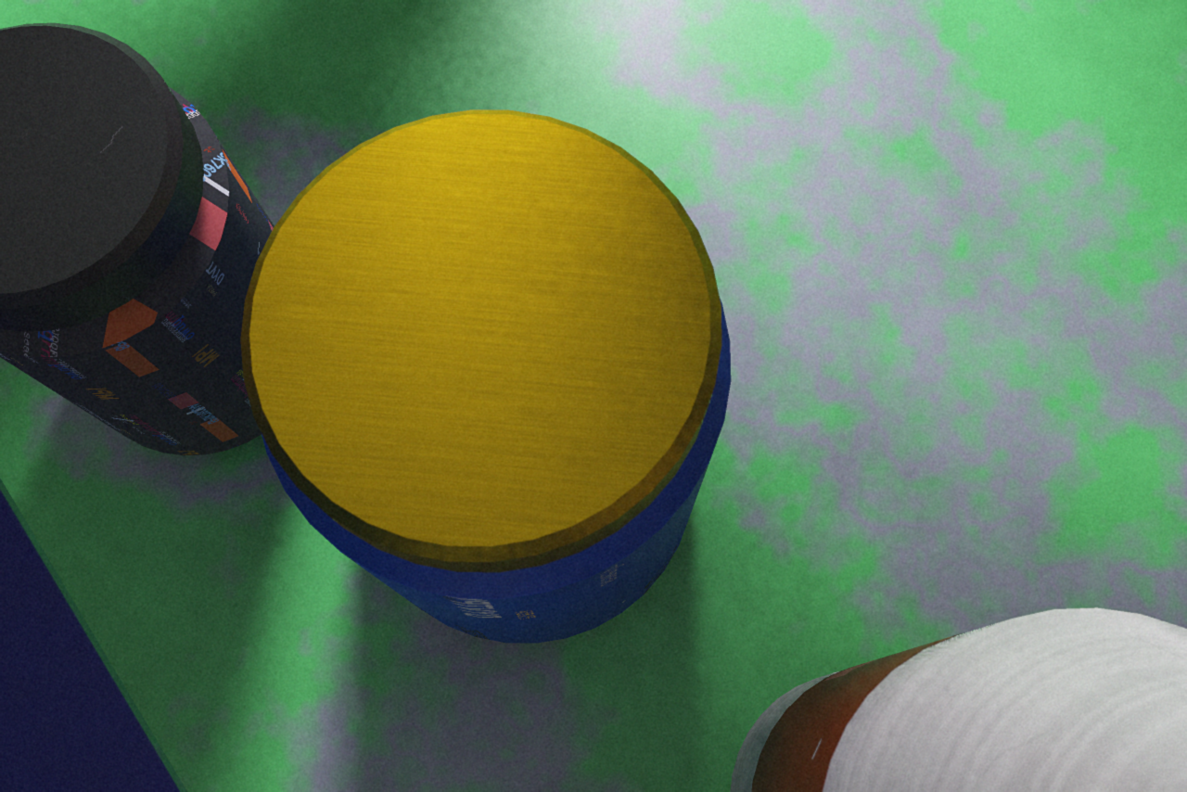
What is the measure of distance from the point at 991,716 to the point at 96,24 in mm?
309

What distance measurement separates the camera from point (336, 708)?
271mm

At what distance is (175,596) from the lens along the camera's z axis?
27.9cm

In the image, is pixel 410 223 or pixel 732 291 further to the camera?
pixel 732 291

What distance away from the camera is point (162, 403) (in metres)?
0.243

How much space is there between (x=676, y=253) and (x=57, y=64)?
0.118 meters

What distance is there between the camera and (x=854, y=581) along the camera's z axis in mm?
278

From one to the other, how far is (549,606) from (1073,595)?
0.144 metres

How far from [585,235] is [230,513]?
146mm

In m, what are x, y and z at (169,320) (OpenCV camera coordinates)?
(-0.080, -0.014, 0.215)

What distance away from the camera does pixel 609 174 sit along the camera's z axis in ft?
0.607

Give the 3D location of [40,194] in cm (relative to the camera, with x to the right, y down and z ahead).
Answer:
(-9.6, -3.5, 19.8)

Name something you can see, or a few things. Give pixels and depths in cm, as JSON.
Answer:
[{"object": "jar", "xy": [491, 368], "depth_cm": 17.6}]

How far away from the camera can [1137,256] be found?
30.2 centimetres

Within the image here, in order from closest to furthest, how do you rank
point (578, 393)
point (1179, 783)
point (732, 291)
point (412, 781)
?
point (1179, 783)
point (578, 393)
point (412, 781)
point (732, 291)

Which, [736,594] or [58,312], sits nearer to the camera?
[58,312]

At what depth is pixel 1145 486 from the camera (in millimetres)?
284

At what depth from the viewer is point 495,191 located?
7.26 inches
